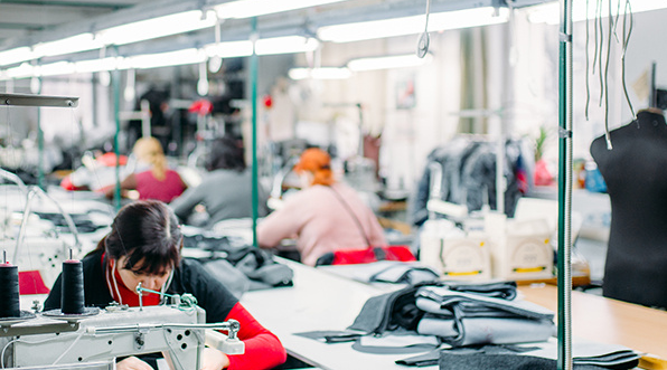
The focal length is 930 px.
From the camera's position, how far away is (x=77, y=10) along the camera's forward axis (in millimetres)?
11794

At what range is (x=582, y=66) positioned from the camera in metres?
6.30

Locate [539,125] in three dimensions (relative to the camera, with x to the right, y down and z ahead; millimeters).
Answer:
(1527, -440, 7057)

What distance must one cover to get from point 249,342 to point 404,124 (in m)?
6.50

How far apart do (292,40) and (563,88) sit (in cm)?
230

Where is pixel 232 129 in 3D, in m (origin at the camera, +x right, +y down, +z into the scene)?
(-1.17, -0.65, 10.70)

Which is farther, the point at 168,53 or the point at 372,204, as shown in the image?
the point at 372,204

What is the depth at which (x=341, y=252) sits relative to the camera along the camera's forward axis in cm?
426

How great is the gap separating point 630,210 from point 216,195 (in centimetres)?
309

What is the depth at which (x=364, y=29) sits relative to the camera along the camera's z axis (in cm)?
354

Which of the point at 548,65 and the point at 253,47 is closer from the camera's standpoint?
the point at 253,47

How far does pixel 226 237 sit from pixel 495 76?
3762 mm

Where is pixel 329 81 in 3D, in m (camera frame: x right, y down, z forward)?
(-0.05, -1.09, 9.82)

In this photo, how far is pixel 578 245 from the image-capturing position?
6.18 metres

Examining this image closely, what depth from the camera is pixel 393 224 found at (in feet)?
24.4

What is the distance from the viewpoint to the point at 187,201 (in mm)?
5718

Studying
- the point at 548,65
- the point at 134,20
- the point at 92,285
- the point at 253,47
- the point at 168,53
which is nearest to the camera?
the point at 92,285

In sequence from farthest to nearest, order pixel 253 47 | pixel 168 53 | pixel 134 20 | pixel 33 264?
pixel 168 53, pixel 253 47, pixel 134 20, pixel 33 264

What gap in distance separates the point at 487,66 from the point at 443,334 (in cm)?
489

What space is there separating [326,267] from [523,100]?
3743 millimetres

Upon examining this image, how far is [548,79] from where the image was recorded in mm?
7183

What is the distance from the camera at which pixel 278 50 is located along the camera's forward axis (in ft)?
15.0

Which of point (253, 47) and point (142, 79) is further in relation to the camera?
point (142, 79)
